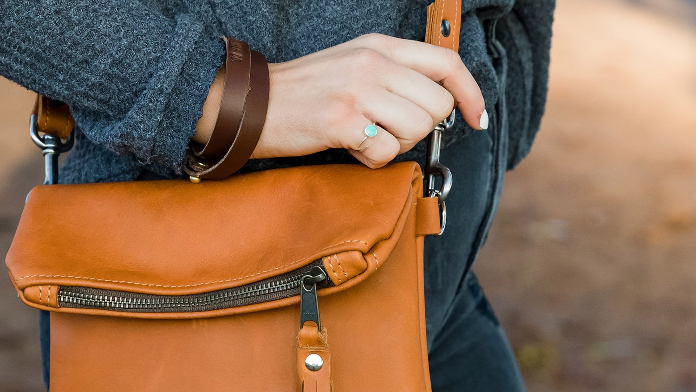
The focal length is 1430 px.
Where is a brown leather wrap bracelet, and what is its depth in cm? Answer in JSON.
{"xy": [243, 129], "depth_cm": 76.0}
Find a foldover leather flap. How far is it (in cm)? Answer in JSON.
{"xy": [209, 229], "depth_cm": 78.2}
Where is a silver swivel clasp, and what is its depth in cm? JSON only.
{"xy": [439, 169], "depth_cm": 77.7}
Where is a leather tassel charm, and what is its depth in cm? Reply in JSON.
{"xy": [314, 381], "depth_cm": 73.6}
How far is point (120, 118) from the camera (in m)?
0.773
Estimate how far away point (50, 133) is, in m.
0.856
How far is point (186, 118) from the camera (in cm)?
75.7
